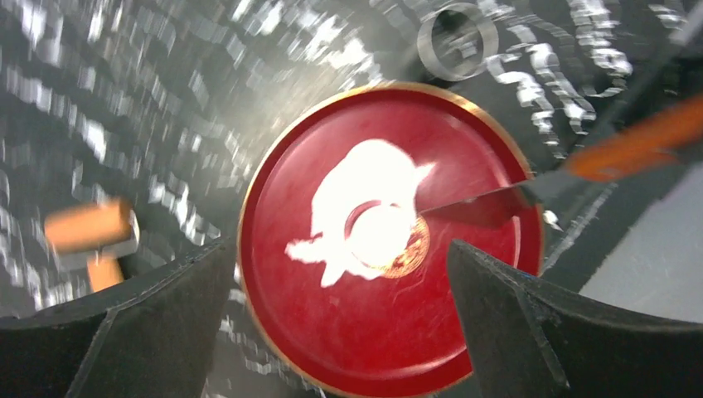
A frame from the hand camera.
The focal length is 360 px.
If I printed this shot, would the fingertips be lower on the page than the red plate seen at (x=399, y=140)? yes
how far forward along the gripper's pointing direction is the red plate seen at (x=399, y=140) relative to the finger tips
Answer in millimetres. ~194 mm
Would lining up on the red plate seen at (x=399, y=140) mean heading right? yes
